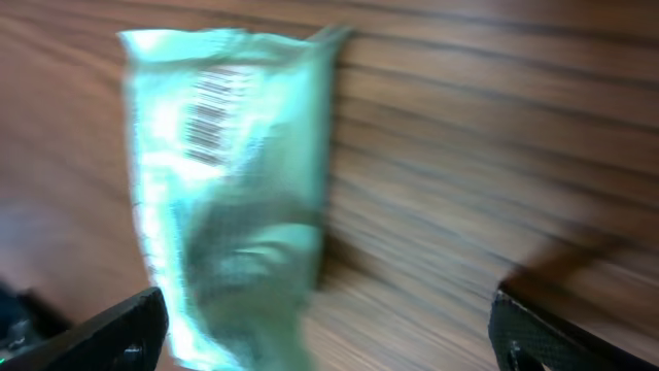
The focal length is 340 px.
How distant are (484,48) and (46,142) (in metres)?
0.237

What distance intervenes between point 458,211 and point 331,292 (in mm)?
64

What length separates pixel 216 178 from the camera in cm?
9.5

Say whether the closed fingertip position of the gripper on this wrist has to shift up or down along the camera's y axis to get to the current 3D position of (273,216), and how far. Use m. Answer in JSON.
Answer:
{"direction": "up", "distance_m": 0.025}

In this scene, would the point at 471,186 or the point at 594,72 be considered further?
the point at 471,186

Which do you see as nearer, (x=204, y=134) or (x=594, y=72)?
(x=594, y=72)

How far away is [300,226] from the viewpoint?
106 mm

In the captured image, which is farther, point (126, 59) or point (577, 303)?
point (126, 59)

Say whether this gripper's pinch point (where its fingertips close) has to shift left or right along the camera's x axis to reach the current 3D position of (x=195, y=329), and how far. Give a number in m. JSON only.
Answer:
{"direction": "left", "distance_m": 0.041}

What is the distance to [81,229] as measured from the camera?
0.236m

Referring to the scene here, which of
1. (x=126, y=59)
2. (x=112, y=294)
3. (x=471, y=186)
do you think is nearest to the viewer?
(x=471, y=186)

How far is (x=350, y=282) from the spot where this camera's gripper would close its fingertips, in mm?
29

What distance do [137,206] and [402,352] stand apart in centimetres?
14.9

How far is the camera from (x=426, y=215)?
0.309 feet

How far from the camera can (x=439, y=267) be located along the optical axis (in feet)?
0.328

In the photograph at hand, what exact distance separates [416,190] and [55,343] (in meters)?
0.087

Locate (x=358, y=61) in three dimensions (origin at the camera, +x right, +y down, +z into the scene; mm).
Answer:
(8, -31, 83)

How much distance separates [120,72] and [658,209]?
6.69 inches

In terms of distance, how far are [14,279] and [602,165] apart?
629mm

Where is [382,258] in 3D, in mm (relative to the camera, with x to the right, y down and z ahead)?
(18, 24, 109)

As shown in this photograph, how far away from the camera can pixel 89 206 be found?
0.211 m

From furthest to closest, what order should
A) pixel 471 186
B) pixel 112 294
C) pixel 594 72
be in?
pixel 112 294
pixel 471 186
pixel 594 72

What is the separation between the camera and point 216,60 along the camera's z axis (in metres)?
0.090

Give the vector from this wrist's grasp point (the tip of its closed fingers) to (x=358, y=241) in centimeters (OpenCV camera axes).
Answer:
(1.1, -1.6, 1.7)

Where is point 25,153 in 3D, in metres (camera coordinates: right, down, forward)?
(-0.201, -0.021, 0.221)

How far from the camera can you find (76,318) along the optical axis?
378 mm

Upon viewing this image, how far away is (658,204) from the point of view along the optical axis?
6.7cm
